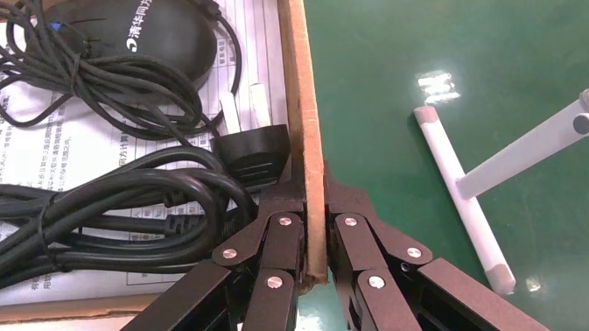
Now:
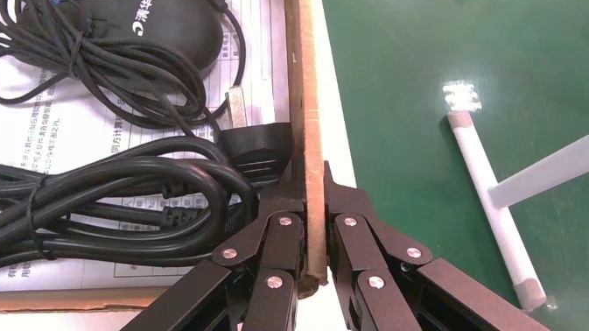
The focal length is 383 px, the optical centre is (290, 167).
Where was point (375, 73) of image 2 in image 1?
[343, 74]
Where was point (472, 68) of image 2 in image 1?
[437, 64]
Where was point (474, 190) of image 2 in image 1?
[443, 183]
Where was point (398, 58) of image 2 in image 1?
[365, 58]
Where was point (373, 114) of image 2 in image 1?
[343, 115]
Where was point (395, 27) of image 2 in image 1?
[360, 28]
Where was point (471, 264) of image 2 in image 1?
[444, 254]
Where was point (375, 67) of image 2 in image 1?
[342, 69]
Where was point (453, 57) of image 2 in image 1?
[418, 54]
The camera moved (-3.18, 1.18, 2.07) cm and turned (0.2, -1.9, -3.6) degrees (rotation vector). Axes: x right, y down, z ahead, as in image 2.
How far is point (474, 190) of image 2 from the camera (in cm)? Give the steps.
Same point in image 1: (443, 183)
Lens distortion: small
Without the rotation = (443, 183) rotated by (-0.2, 1.9, 3.6) degrees = (457, 195)
Shift in x = 457 - 474 = -17 px
Pixels from centre = 457 - 290 = 167 px
Depth = (focal length * move right - pixels from centre * move ahead) / shift = (383 * (-3.18) - 167 * 2.07) / (-17) = (-1217.94 - 345.69) / (-17) = -1563.63 / (-17) = 92.0 cm
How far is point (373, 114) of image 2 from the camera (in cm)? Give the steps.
Same point in image 1: (343, 115)
Lens distortion: small
Without the rotation = (343, 115) rotated by (-0.2, 1.9, 3.6) degrees = (359, 120)
Shift in x = 359 - 373 = -14 px
Pixels from centre = 359 - 290 = 69 px
Depth = (focal length * move right - pixels from centre * move ahead) / shift = (383 * (-3.18) - 69 * 2.07) / (-14) = (-1217.94 - 142.83) / (-14) = -1360.77 / (-14) = 97.2 cm
